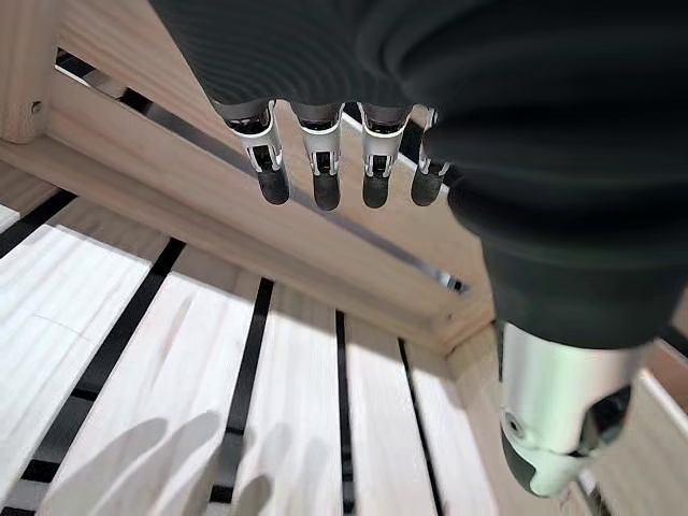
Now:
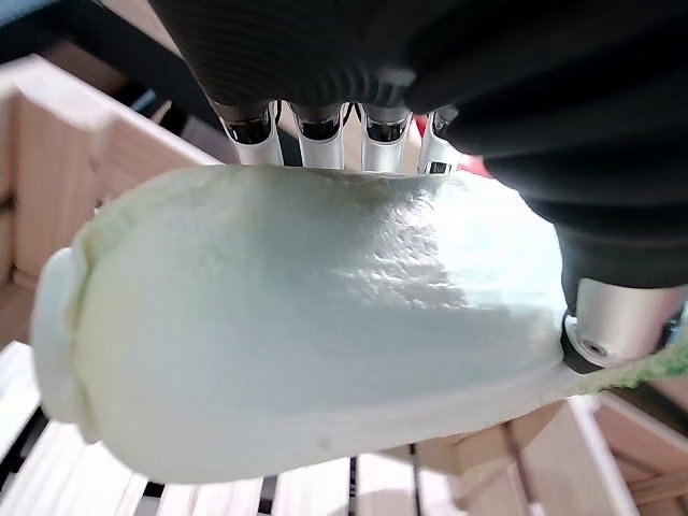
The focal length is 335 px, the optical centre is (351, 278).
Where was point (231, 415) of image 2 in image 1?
out of view
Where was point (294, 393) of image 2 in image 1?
out of view
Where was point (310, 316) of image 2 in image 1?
out of view
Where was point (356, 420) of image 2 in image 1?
out of view
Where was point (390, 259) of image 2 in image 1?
out of view
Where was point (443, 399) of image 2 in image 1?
out of view
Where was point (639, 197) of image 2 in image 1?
on the gripper
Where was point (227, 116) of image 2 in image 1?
on the gripper
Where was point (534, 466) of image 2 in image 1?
hidden
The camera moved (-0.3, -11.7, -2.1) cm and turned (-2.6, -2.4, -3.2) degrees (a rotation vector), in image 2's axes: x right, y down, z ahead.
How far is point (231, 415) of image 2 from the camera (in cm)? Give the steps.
In image 1: out of view, so can't triangulate
Depth: about 8.5 cm
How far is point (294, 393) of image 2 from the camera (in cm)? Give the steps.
In image 1: out of view, so can't triangulate
Depth: about 8.7 cm
